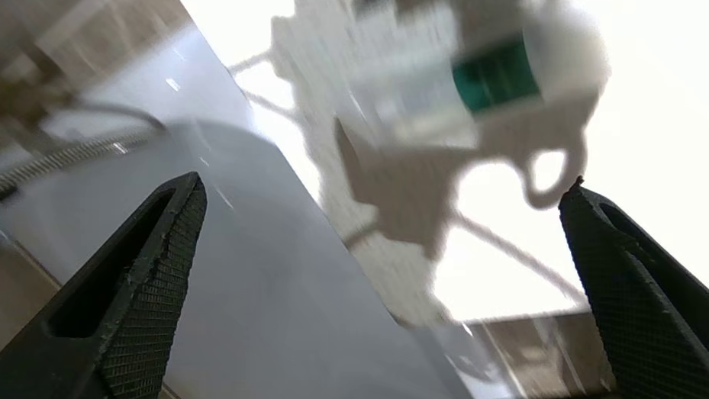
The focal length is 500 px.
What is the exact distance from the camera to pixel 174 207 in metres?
0.10

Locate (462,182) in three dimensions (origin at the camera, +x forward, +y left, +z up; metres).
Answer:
(0.238, -0.051, 0.008)

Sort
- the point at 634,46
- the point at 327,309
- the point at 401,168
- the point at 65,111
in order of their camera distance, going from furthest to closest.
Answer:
the point at 327,309, the point at 65,111, the point at 401,168, the point at 634,46

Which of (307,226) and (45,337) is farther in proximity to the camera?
(307,226)

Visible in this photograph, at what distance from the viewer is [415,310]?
303 millimetres

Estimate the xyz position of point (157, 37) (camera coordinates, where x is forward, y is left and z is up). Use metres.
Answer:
(0.539, 0.211, 0.174)

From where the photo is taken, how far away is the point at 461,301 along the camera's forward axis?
11.25 inches

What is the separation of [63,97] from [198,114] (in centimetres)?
23.0

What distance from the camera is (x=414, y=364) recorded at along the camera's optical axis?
127.8 cm

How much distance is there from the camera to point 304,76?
0.756ft

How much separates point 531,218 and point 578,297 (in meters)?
0.06

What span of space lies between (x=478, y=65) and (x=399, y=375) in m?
1.24

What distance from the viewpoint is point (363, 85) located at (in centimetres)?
22.3

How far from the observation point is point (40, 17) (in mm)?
583

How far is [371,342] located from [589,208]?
4.003 feet

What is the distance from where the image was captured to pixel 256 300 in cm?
118.2

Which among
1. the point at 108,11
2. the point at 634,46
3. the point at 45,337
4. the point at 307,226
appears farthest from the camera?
the point at 307,226

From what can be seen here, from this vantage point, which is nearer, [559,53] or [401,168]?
[559,53]

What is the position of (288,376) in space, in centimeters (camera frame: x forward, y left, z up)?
(122.2, 16.3, -44.3)

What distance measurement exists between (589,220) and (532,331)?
58.4cm

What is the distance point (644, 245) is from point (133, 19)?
57.6cm

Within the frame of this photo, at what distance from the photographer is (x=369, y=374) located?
1.34 meters
